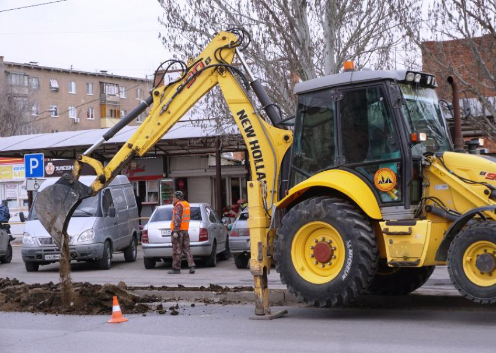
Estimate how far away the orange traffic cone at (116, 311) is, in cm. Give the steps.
Opposite edges: (115, 295), (115, 323)
Physical size ≈ 38.3 cm
Size in the image = 323 − 295 = 28 px
Focal length ≈ 730 px
Depth = focal length × physical size ÷ size in the image = 730 × 38.3 ÷ 28 = 998.5 cm
